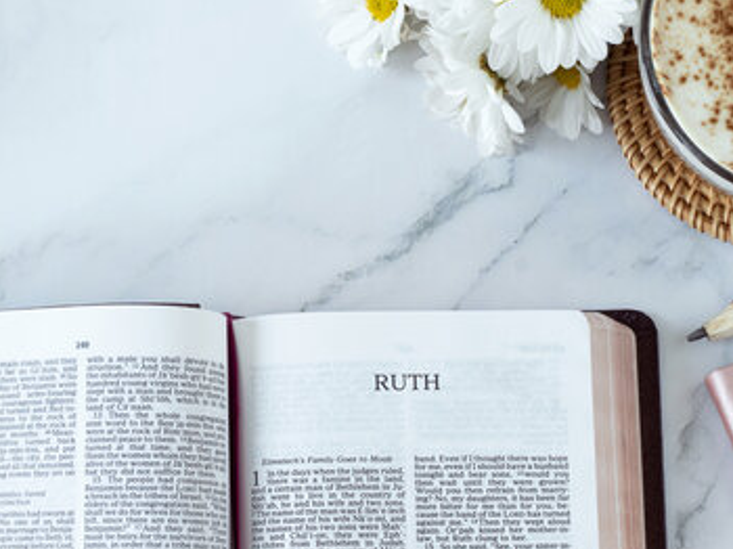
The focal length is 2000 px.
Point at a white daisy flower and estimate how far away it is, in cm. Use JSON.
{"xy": [470, 86], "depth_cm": 59.2}
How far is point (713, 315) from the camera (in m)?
0.616
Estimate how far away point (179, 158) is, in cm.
62.8
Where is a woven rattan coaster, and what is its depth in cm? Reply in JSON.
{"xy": [696, 187], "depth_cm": 61.1}
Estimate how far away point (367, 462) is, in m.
0.589
